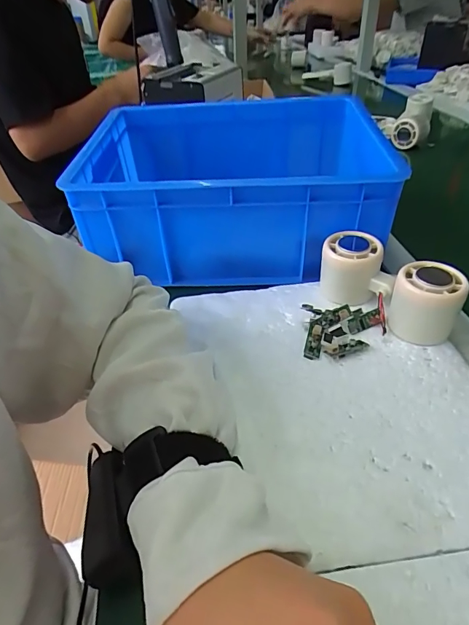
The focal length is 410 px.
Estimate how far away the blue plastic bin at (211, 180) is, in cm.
51.5
